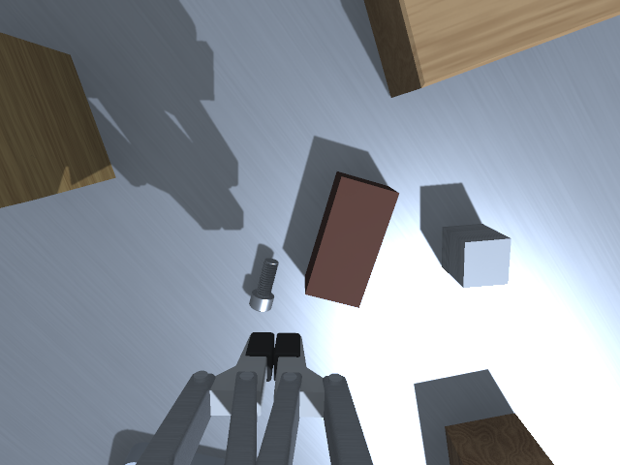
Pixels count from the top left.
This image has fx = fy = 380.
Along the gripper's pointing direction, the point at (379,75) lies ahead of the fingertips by 5.3 centimeters.
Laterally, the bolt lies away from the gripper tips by 0.9 centimeters to the left.
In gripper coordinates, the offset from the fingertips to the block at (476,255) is 9.3 centimeters to the right, 3.1 centimeters up and 2.7 centimeters forward.
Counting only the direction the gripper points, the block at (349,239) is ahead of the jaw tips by 3.2 centimeters.
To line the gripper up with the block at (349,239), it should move 3.3 centimeters to the right and 3.7 centimeters up.
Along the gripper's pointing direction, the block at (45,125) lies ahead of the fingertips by 1.2 centimeters.
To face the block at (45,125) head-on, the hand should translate 8.8 centimeters to the left and 8.9 centimeters up.
